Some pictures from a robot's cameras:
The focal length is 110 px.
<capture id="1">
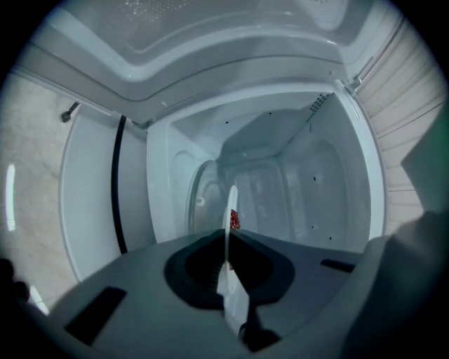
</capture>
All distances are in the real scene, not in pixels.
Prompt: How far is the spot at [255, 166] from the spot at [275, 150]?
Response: Around 8.2 centimeters

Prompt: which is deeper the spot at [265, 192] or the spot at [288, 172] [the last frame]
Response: The spot at [265, 192]

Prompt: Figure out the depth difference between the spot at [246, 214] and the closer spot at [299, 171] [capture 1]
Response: Around 11.1 centimeters

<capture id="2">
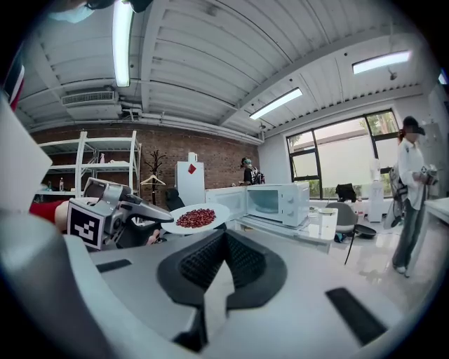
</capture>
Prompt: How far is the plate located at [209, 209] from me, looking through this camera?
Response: Around 26.3 centimeters

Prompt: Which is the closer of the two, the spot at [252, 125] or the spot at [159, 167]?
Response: The spot at [159, 167]

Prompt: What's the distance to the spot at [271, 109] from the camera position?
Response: Around 182.1 centimeters

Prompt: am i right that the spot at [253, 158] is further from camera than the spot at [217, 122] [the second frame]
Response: Yes

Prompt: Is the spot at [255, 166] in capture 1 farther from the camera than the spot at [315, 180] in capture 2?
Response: No

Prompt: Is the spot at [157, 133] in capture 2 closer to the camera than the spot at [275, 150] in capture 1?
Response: No

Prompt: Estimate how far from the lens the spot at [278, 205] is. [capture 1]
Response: Around 29.8 centimeters

